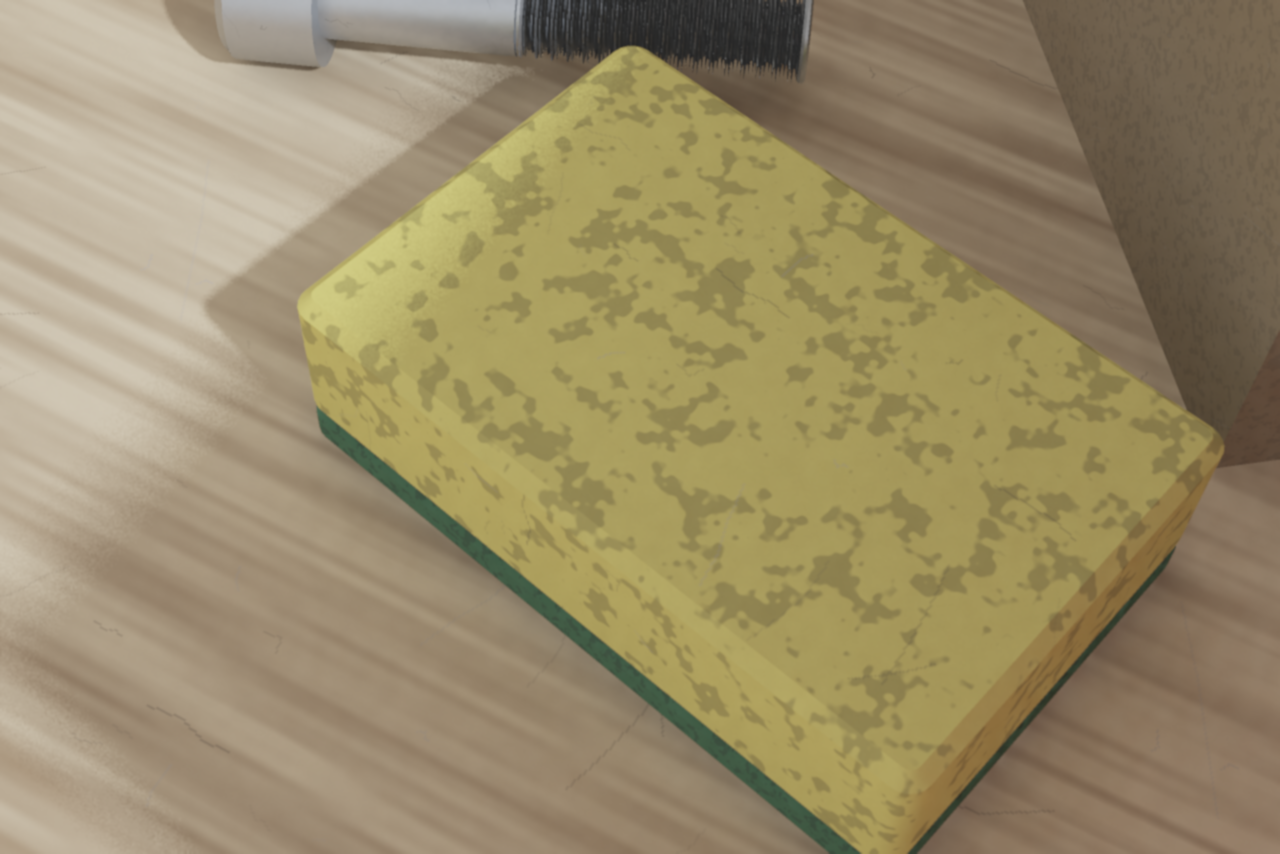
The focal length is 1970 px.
Is the surface at (471, 611) nearer the camera than the surface at (722, 2), or is it the reverse?
1. the surface at (722, 2) 2. the surface at (471, 611)
2
dist the sponge at (755, 446) to the surface at (722, 2)?
1. 1.8 inches 2. 7.8 inches 3. 3.7 inches
3
Tell me the distance from the camera to the sponge at (755, 446).
1. 19.3 inches 2. 13.7 inches 3. 9.8 inches
3
How far off is the surface at (836, 759) from the surface at (987, 429)?
1. 0.9 inches 2. 1.9 inches
2
please estimate depth for the surface at (836, 759)
1. 9.1 inches 2. 5.0 inches 3. 16.5 inches
1
How distant is the surface at (634, 452) from the surface at (471, 611)?
1. 0.8 inches 2. 1.5 inches 3. 2.9 inches 4. 0.4 inches
2
Checking: how far is the surface at (634, 452) from my camera right now?
1. 14.6 inches 2. 22.0 inches 3. 9.7 inches 4. 6.5 inches
3
Range to the surface at (542, 462)?
1. 9.7 inches 2. 4.8 inches 3. 2.4 inches
1
